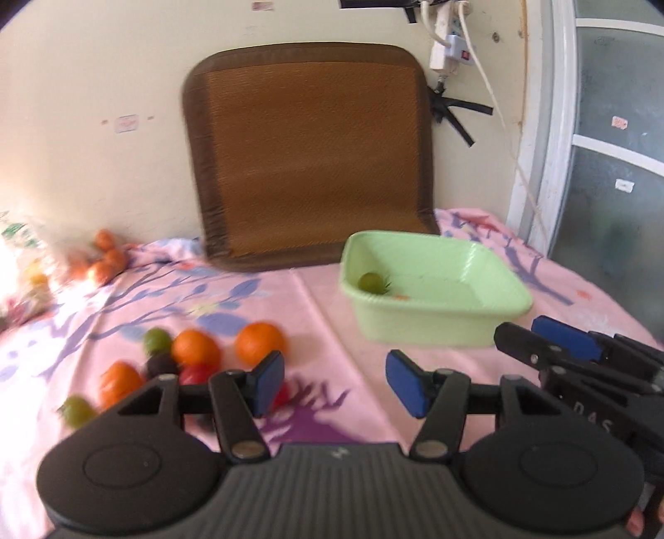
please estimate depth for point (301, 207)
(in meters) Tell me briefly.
In camera coordinates, point (301, 207) has a depth of 0.45m.
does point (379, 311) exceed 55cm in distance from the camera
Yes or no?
No
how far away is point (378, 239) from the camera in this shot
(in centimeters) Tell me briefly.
Point (378, 239) is at a depth of 37cm.
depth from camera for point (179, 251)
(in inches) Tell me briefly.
Point (179, 251) sits 16in from the camera.
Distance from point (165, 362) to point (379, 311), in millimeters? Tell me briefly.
Measured point to point, point (379, 311) and point (165, 362) are 164mm apart.
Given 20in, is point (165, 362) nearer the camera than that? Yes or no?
Yes
